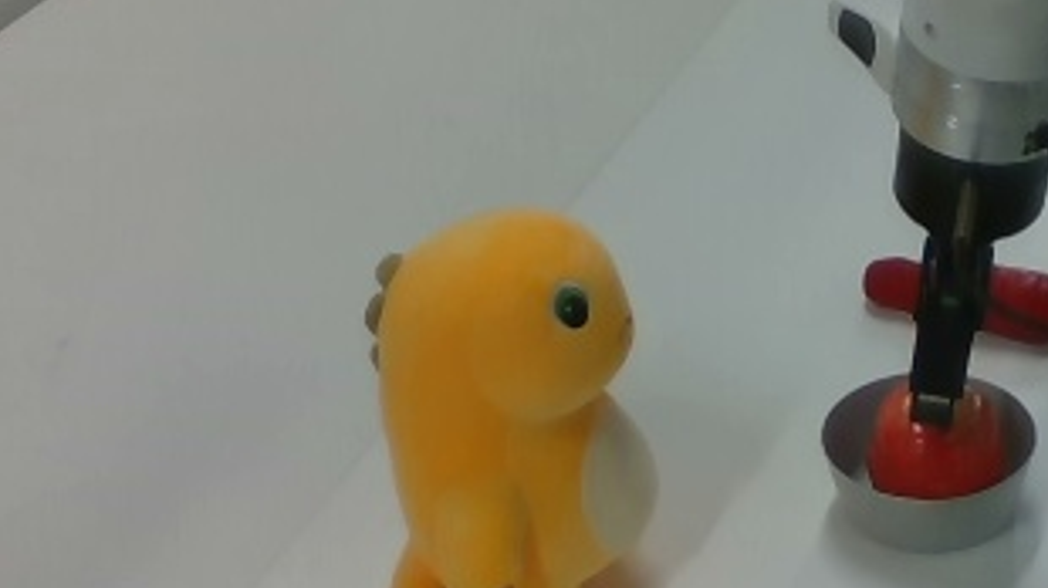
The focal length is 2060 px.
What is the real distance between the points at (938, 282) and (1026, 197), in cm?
6.1
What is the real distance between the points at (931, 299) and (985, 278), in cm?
5.0
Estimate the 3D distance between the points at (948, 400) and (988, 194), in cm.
12.8
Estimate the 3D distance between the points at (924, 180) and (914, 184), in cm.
0.9
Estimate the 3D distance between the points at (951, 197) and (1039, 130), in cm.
5.8
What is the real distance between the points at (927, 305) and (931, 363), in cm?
4.8
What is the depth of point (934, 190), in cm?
96.4
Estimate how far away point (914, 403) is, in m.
1.047
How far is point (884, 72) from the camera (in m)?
0.955
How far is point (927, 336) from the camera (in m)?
0.982
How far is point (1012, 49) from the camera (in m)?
0.889
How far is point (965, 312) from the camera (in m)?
0.969
